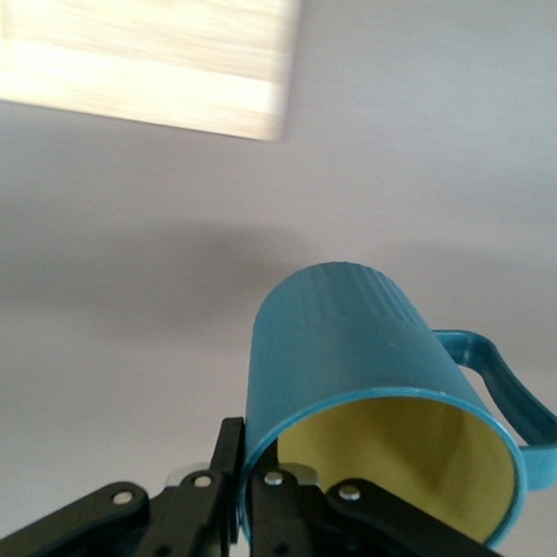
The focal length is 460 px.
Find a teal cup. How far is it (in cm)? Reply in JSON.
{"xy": [362, 392], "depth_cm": 12.3}
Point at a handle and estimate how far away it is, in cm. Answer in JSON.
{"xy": [473, 351], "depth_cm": 20.6}
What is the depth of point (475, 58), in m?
0.30
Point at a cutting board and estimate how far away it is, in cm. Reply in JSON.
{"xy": [194, 61], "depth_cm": 28.3}
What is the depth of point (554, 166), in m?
0.32
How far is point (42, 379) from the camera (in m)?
0.36
